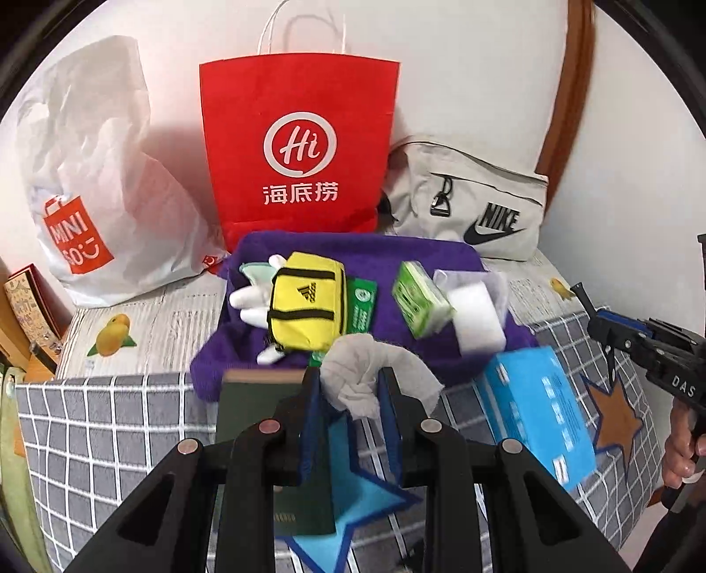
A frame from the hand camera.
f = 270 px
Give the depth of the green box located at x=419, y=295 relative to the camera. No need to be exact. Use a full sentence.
The green box located at x=419, y=295 lies at roughly 0.27m from the camera.
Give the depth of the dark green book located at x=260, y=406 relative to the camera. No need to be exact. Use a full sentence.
The dark green book located at x=260, y=406 lies at roughly 0.17m from the camera.
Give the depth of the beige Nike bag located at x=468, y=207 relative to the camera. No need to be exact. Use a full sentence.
The beige Nike bag located at x=468, y=207 lies at roughly 0.37m from the camera.
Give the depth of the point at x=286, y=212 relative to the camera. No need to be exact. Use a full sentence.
The point at x=286, y=212 lies at roughly 0.34m from the camera.
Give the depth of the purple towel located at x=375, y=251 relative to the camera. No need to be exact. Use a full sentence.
The purple towel located at x=375, y=251 lies at roughly 0.38m from the camera.
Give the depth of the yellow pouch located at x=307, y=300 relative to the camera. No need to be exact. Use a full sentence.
The yellow pouch located at x=307, y=300 lies at roughly 0.25m from the camera.
